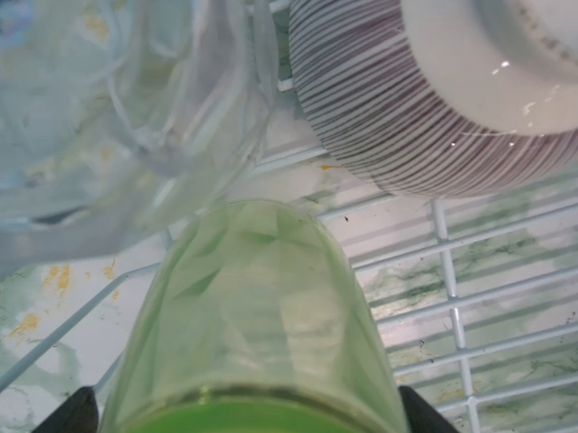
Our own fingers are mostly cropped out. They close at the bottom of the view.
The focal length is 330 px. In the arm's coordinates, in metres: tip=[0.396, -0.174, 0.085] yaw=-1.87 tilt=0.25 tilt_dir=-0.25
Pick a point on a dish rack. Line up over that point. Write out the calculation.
Dish rack: pixel (430, 237)
Where the gripper would land: (240, 289)
Offset right in the image ≈ 0.092 m
Offset up in the image ≈ 0.027 m
Image right, in the arm's axes = (cos(yaw), sin(yaw)) = (cos(-1.87), sin(-1.87)) = (-0.295, -0.956)
Image up, in the arm's axes = (-sin(yaw), cos(yaw)) = (0.956, -0.295)
Move = offset right * image right + offset up * image up = 0.092 * (-0.295, -0.956) + 0.027 * (0.956, -0.295) = (-0.001, -0.096) m
Target = tip + move = (0.396, -0.174) + (-0.001, -0.096) = (0.395, -0.270) m
Distance to move = sqrt((-0.001)^2 + (-0.096)^2) = 0.096 m
Lined up to begin with (within 0.02 m)? 0.096 >= 0.02, so no
